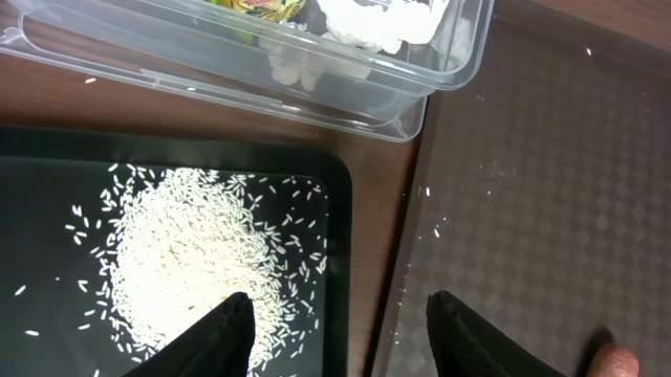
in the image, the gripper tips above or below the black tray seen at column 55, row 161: below
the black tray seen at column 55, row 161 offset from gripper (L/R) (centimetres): left: 19.4
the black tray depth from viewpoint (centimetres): 23.2
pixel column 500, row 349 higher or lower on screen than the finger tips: lower
